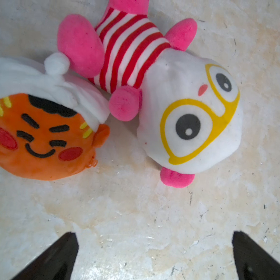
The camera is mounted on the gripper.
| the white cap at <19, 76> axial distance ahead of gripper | 6.5 centimeters |
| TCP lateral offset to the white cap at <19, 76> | 10.0 centimeters to the left |
